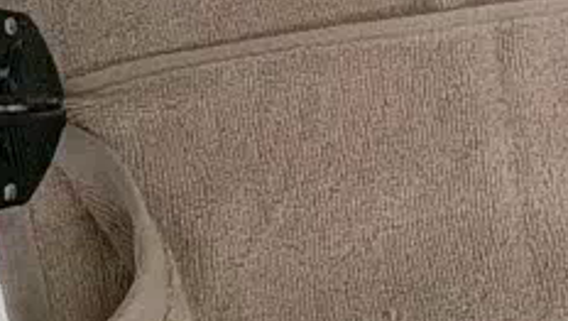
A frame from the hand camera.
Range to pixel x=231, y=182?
21.4 cm
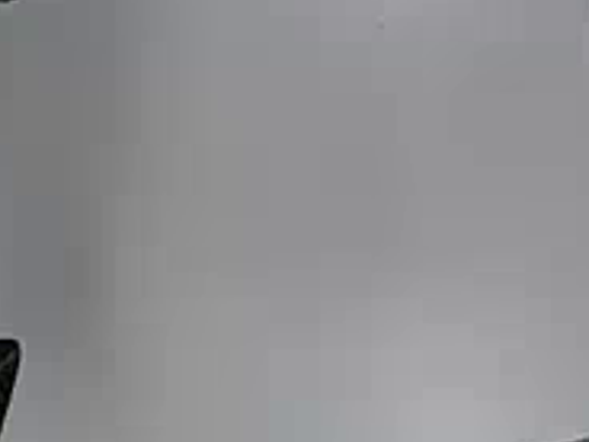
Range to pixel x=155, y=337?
26.2 cm
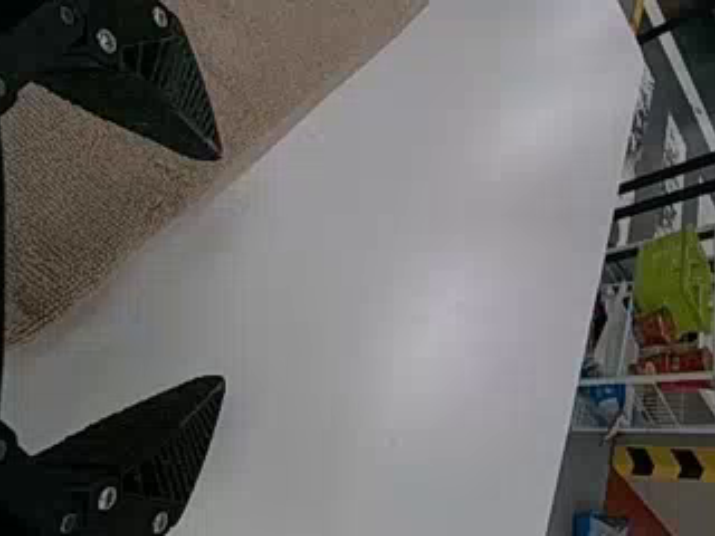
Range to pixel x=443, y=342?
35.1 cm
